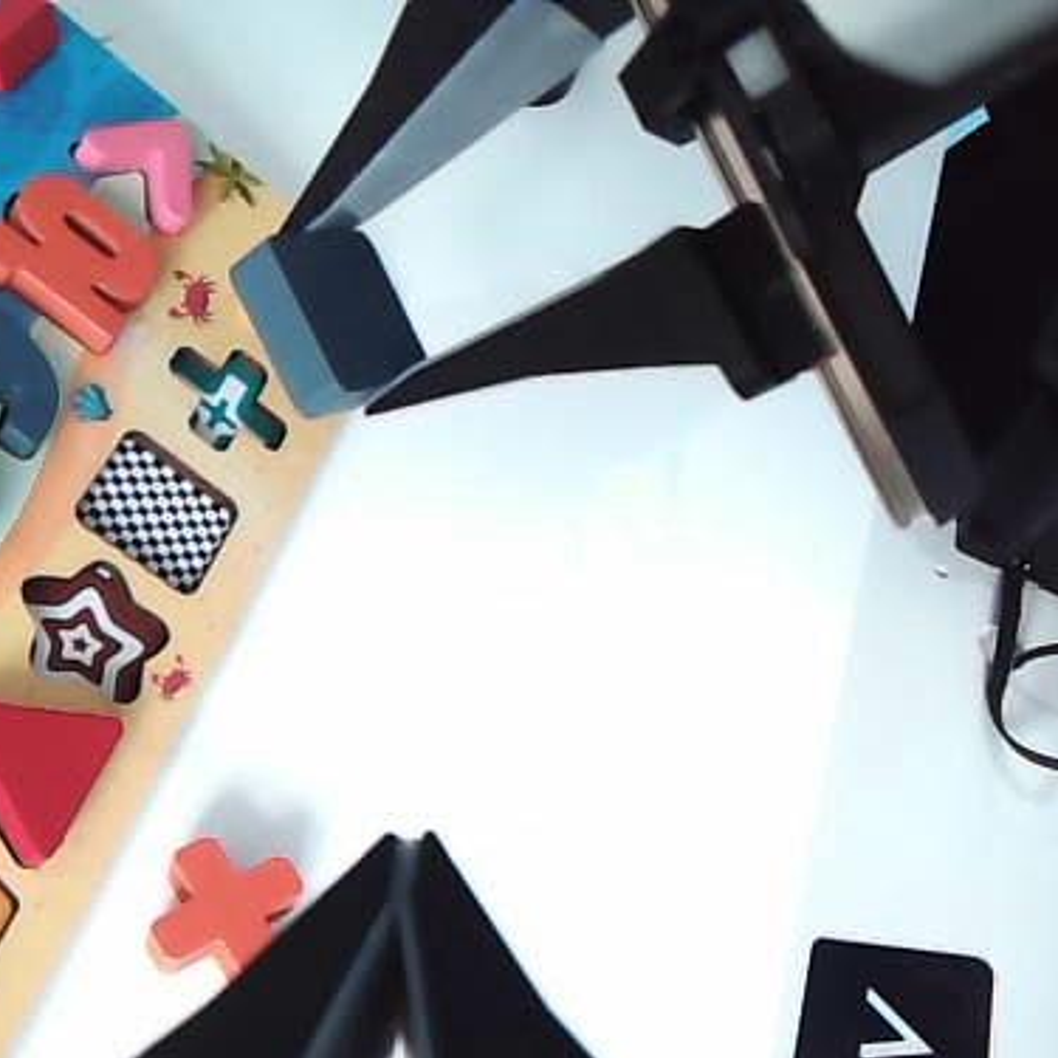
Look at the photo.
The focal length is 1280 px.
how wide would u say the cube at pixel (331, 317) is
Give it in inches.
1.0 in
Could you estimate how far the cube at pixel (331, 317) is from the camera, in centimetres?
21.3 cm
